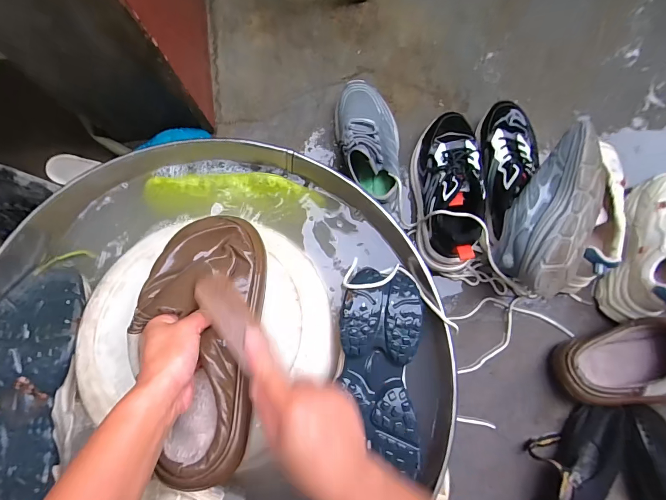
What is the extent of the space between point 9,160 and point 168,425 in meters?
0.63

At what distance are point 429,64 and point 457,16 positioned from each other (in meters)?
0.11

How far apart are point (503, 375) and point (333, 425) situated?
391 mm

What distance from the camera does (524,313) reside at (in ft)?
1.92

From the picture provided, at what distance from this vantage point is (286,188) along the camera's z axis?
0.49m

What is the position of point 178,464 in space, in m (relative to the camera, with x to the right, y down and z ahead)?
(-0.147, 0.204, 0.326)

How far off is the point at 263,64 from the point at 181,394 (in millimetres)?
622

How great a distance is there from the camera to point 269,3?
71.8 cm

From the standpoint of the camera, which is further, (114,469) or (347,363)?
(347,363)

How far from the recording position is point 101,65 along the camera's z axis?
18.29 inches

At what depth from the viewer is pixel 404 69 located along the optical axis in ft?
2.23

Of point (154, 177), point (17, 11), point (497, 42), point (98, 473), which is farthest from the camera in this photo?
point (497, 42)

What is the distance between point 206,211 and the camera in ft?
1.58

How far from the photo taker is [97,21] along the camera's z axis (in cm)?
40.3

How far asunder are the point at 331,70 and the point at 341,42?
0.06 meters

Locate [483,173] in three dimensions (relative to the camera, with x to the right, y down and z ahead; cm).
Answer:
(25.1, -12.7, 58.4)

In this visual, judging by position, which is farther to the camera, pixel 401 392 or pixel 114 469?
pixel 401 392

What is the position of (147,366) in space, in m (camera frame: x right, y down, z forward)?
(-0.165, 0.104, 0.307)

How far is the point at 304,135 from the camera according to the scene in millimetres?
659

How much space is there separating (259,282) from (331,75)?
46.9 centimetres

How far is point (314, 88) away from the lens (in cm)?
68.1

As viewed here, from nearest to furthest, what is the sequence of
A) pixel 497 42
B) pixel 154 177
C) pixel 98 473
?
pixel 98 473 < pixel 154 177 < pixel 497 42

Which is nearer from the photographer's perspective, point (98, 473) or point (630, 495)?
point (98, 473)
